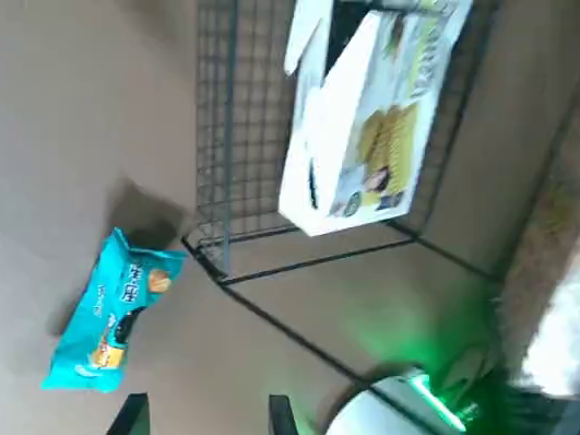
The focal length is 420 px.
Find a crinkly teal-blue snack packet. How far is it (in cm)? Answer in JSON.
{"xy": [107, 317], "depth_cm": 26.2}
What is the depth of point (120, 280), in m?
0.250
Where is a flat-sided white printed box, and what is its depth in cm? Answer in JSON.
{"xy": [375, 143], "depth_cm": 26.5}
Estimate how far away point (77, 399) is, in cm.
33.0
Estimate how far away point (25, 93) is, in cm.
21.6
